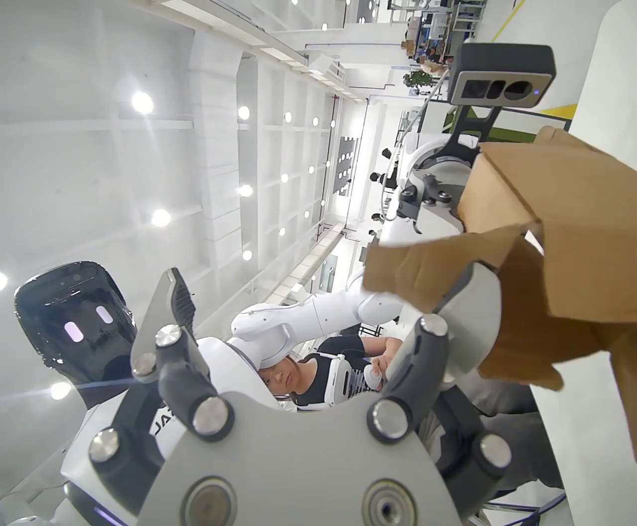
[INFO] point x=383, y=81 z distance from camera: 5.3 metres
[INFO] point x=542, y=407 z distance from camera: 0.3 metres
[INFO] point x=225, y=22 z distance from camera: 3.4 metres
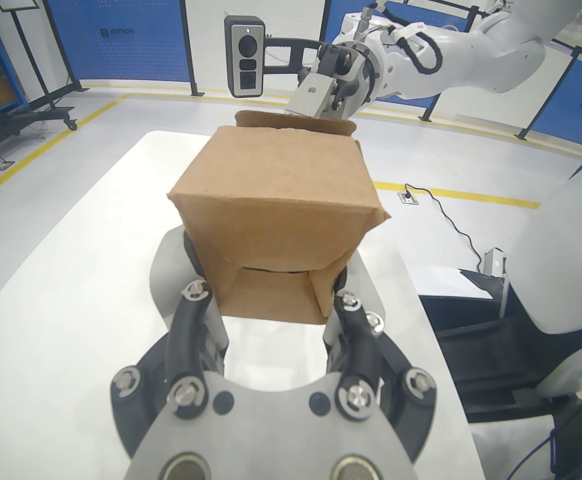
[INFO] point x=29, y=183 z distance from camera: 1.3 metres
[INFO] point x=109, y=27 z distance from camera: 2.1 metres
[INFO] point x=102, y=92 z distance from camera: 2.5 metres
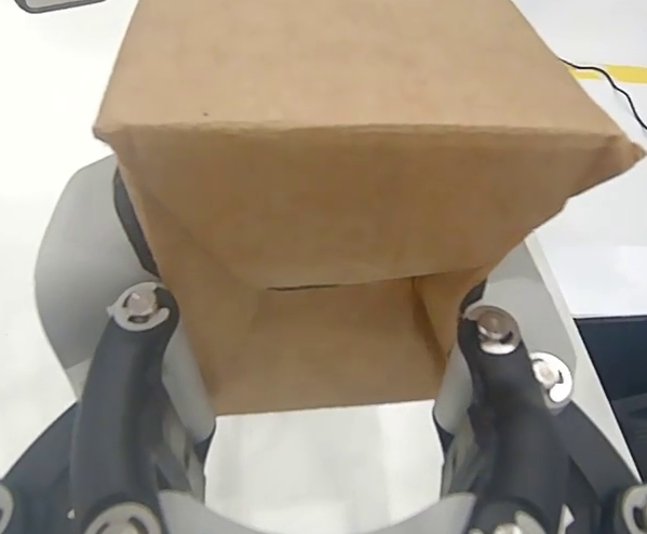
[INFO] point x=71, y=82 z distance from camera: 0.4 metres
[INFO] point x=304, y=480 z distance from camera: 0.3 metres
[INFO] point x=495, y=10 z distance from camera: 0.1 metres
